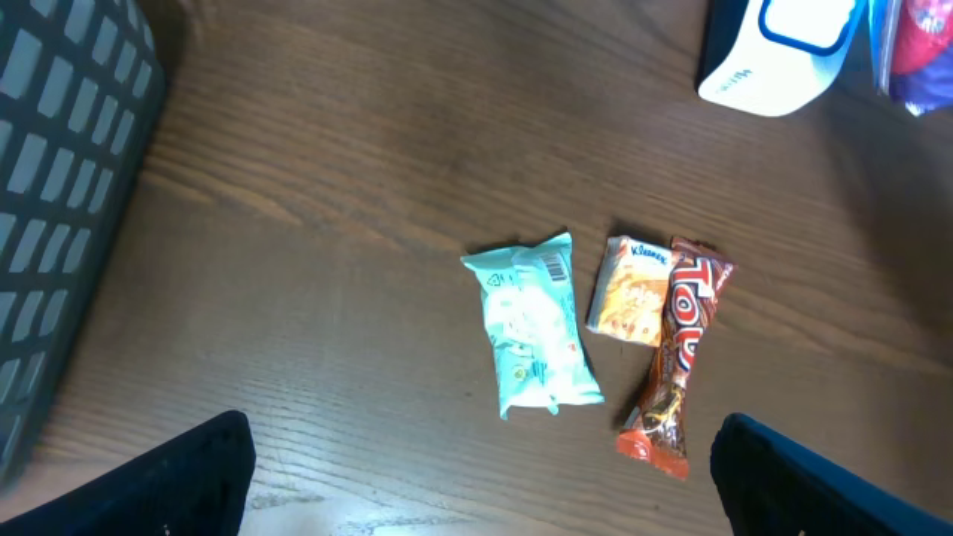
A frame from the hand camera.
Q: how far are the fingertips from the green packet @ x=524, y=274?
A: approx. 248 mm
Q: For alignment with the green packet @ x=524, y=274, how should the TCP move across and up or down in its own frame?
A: right by 31 mm, then down by 81 mm
